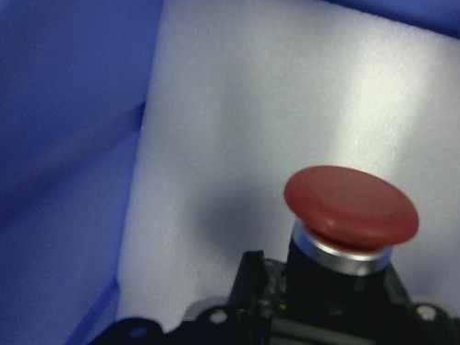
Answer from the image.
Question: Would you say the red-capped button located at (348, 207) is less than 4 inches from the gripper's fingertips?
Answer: yes

